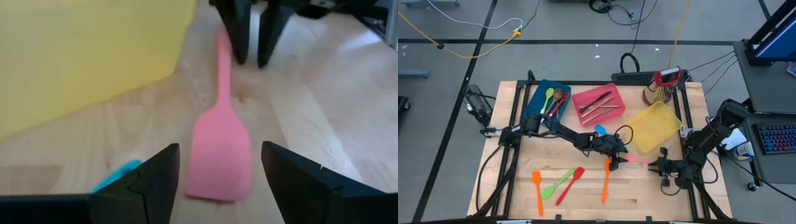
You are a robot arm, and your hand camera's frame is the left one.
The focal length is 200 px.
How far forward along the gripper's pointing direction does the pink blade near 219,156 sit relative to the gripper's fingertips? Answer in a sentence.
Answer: The pink blade near 219,156 lies ahead of the gripper tips, along the gripper axis, by 10 mm.
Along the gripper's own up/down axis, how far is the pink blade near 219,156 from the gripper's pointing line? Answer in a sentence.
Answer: Relative to where the jaws point in the wrist view, the pink blade near 219,156 is 11 mm down.
